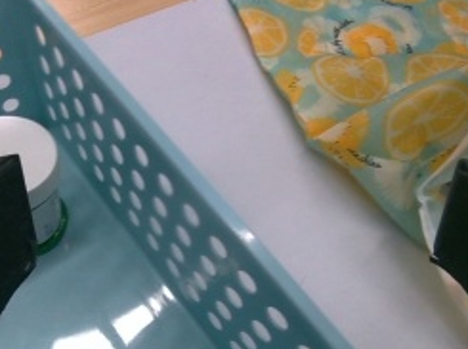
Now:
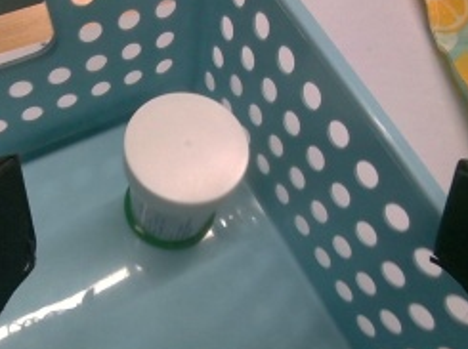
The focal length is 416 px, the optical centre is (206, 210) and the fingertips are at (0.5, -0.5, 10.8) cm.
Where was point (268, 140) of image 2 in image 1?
[93, 150]
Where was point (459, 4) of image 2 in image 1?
[277, 35]
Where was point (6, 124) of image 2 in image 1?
out of view
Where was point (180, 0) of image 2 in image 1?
[4, 48]
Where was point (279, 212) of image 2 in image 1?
[119, 211]
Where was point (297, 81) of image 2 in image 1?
[88, 94]
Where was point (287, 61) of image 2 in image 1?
[78, 81]
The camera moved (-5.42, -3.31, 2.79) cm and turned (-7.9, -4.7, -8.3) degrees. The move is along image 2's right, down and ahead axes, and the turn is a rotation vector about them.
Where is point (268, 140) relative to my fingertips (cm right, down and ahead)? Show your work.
Match in image 1: (93, 150)
Lens distortion: small
Corrected for the turn = (93, 150) rotated by (7.9, 4.7, 8.3) degrees = (140, 78)
Disparity in x = 140 - 268 = -128 px
Pixels from centre = 140 - 206 = -66 px
Depth = (focal length · move right - pixels from centre · move ahead) / disparity = (416 · (-5.42) - (-66) · 2.79) / (-128) = (-2254.72 - (-184.14)) / (-128) = -2070.58 / (-128) = 16.2 cm
Right of the camera = (x - centre x) · depth / focal length = (268 - 206) · 16.2 / 416 = 2.4 cm
Down from the camera = (y - centre y) · depth / focal length = (140 - 210) · 16.2 / 416 = -2.7 cm
Offset = (right, down, depth) - fingertips = (2.4, -2.7, 16.2) - (0.5, -0.5, 10.8) = (1.9, -2.2, 5.4) cm
Between the fingers? no
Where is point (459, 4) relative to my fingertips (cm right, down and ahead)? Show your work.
Match in image 1: (277, 35)
Lens distortion: small
Corrected for the turn = (277, 35) rotated by (7.9, 4.7, 8.3) degrees = (350, -25)
Disparity in x = 350 - 459 = -109 px
Pixels from centre = 350 - 206 = 144 px
Depth = (focal length · move right - pixels from centre · move ahead) / disparity = (416 · (-5.42) - 144 · 2.79) / (-109) = (-2254.72 - 401.76) / (-109) = -2656.48 / (-109) = 24.4 cm
Right of the camera ≈ 15.1 cm
Down from the camera ≈ -12.3 cm
Offset = (right, down, depth) - fingertips = (15.1, -12.3, 24.4) - (0.5, -0.5, 10.8) = (14.6, -11.8, 13.6) cm
Between the fingers? no
